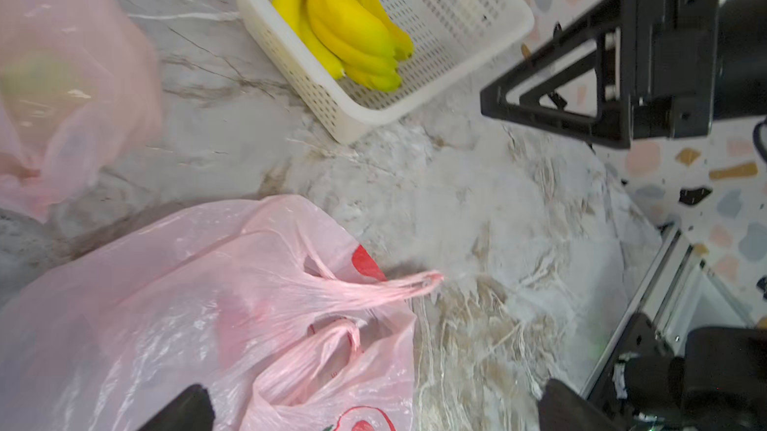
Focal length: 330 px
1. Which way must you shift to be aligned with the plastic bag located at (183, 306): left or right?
left
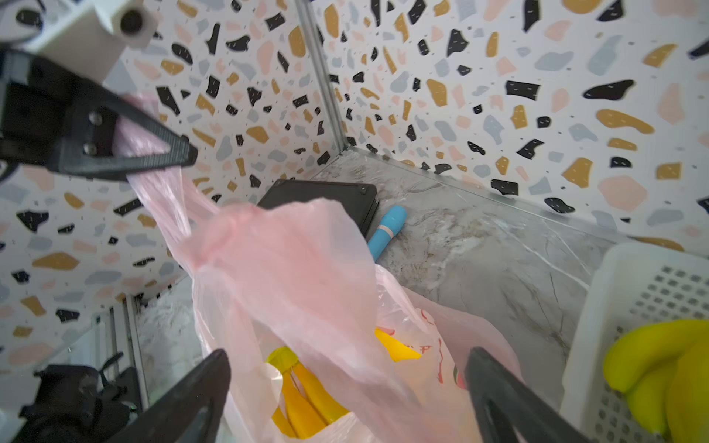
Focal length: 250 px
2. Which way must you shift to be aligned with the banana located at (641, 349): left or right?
right
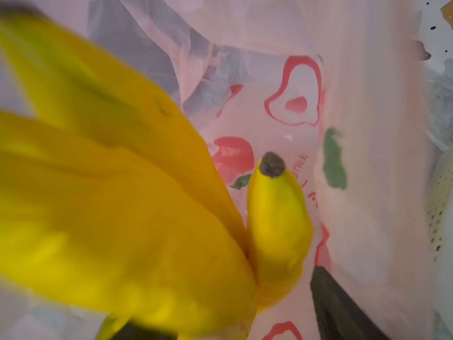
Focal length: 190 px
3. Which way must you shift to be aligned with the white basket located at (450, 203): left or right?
right
